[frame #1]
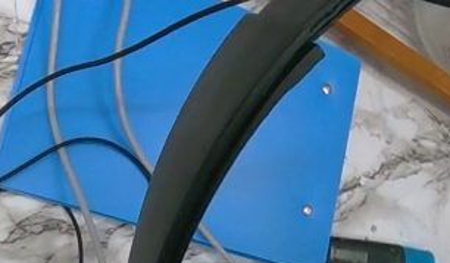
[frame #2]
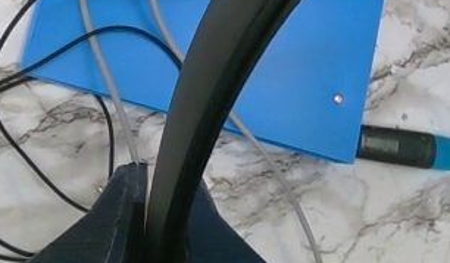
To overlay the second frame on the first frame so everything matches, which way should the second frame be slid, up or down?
down
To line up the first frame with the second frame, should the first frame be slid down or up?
up
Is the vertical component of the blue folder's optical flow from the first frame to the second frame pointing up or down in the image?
up
